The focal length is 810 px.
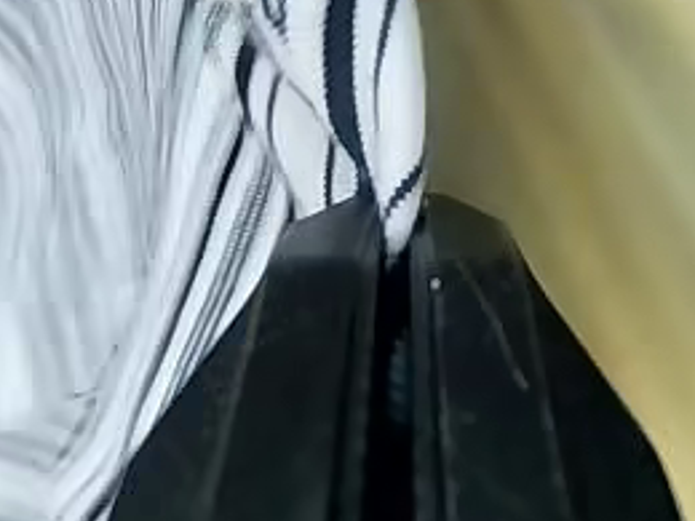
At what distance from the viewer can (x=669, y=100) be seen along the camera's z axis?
18.3cm

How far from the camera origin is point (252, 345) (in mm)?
67

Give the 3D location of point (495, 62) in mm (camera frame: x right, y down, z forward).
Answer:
(38, -50, 199)

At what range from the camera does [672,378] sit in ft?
0.569

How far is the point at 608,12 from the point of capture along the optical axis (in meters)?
0.192

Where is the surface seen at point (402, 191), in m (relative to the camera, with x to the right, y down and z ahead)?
(0.006, -0.007, 0.080)

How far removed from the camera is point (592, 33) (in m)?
0.192

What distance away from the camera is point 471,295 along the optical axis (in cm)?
6.9

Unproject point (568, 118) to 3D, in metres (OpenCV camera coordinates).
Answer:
(0.054, -0.034, 0.190)

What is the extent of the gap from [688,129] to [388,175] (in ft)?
0.414

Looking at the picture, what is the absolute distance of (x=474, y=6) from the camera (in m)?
0.204

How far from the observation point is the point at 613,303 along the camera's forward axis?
18.0 cm

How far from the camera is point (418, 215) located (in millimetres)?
79
